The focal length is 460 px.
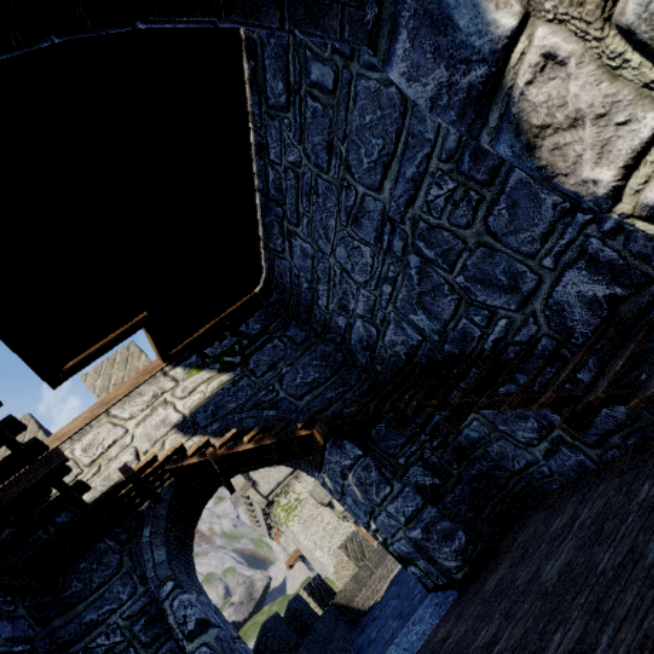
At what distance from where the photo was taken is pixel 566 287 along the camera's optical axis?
4265mm

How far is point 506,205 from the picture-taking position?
4.22 meters

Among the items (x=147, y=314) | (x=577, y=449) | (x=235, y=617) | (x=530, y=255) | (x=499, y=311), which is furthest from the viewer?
(x=235, y=617)

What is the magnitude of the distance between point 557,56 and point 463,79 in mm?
412

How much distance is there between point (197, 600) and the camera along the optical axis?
6275 mm

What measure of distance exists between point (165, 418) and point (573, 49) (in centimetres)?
716

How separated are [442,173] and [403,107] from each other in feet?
2.28

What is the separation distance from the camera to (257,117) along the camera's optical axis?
6053 mm

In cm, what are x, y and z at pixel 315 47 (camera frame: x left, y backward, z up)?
(12, -471, 277)

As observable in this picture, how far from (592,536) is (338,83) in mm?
4920

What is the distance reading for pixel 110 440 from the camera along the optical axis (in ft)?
23.4

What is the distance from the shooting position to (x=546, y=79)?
188 cm

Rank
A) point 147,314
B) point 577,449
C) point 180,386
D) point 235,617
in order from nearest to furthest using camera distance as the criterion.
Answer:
point 577,449 < point 147,314 < point 180,386 < point 235,617

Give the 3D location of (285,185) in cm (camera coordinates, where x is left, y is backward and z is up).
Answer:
(59, -651, 196)

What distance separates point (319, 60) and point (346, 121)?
623mm

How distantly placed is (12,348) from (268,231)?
13.3 ft

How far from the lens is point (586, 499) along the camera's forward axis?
15.9 feet

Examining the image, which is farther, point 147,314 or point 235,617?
point 235,617

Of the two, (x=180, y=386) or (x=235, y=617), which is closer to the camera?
(x=180, y=386)

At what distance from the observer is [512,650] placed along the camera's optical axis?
361 cm

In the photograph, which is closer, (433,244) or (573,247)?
(573,247)

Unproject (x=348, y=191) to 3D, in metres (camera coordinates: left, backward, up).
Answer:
(-0.25, -5.63, 1.63)

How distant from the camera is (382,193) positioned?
5236 millimetres
